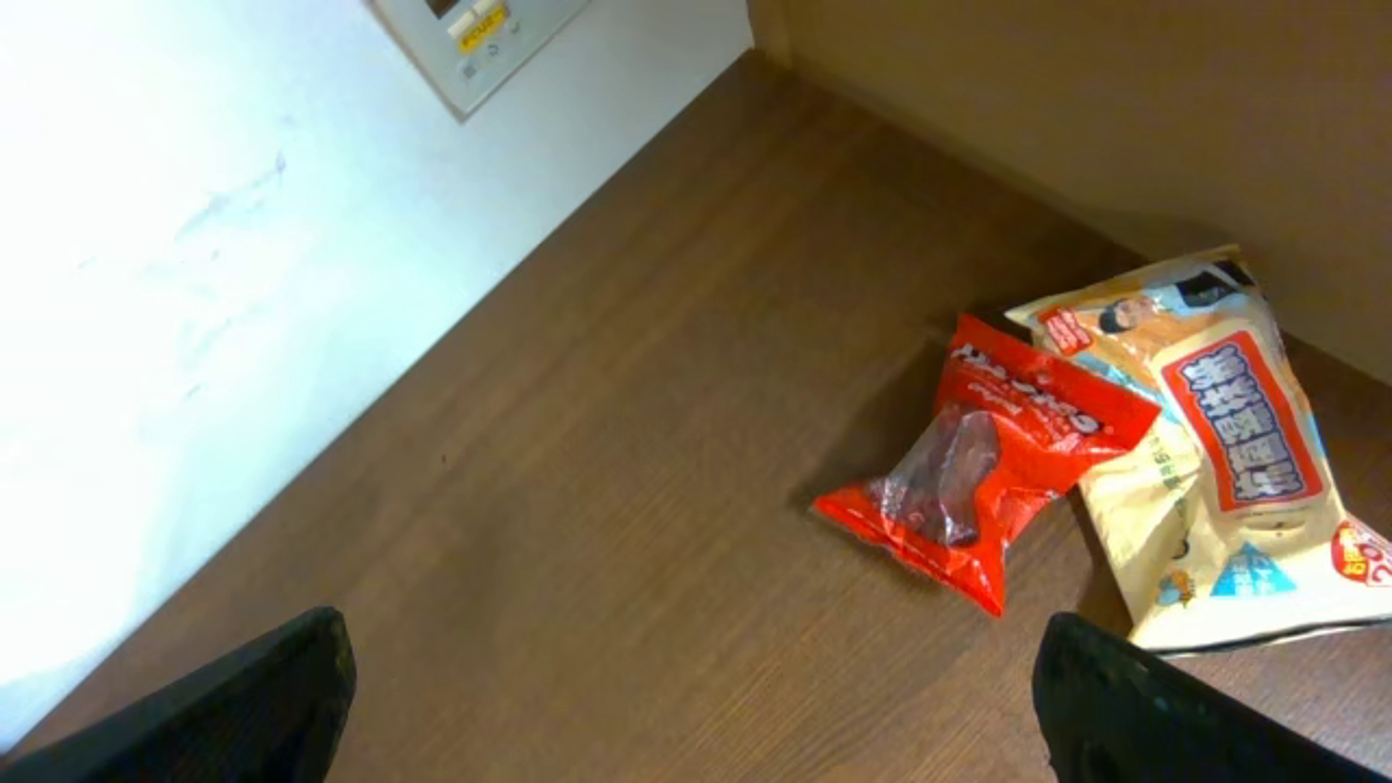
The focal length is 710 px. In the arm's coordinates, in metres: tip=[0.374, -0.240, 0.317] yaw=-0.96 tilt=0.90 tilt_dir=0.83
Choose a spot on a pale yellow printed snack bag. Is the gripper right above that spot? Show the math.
Pale yellow printed snack bag: pixel (1249, 566)
Going straight down, the gripper lands at: (854, 704)
Error right in the image ≈ 0.184 m
Error up in the image ≈ 0.055 m
Image right, in the arm's axes = (cos(yaw), sin(yaw)) = (cos(-0.96), sin(-0.96)) = (0.574, -0.819)
Image up, in the arm's axes = (-sin(yaw), cos(yaw)) = (0.819, 0.574)
Move = error right × image right + error up × image up = 0.184 × (0.574, -0.819) + 0.055 × (0.819, 0.574) = (0.151, -0.119) m
Goal = tip + move = (0.374, -0.240) + (0.151, -0.119) = (0.525, -0.359) m
Length of the move = √(0.151² + (-0.119)²) = 0.192 m
Lined up (within 0.02 m)? 0.192 ≥ 0.02, so no
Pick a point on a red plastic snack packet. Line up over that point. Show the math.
Red plastic snack packet: pixel (1036, 420)
Going straight down, the gripper lands at: (854, 704)
Error right in the image ≈ 0.107 m
Error up in the image ≈ 0.132 m
Image right, in the arm's axes = (cos(yaw), sin(yaw)) = (cos(-0.96), sin(-0.96)) = (0.574, -0.819)
Image up, in the arm's axes = (-sin(yaw), cos(yaw)) = (0.819, 0.574)
Move = error right × image right + error up × image up = 0.107 × (0.574, -0.819) + 0.132 × (0.819, 0.574) = (0.170, -0.012) m
Goal = tip + move = (0.374, -0.240) + (0.170, -0.012) = (0.544, -0.252) m
Length of the move = √(0.170² + (-0.012)²) = 0.170 m
Lined up already (within 0.02 m)? 0.170 ≥ 0.02, so no
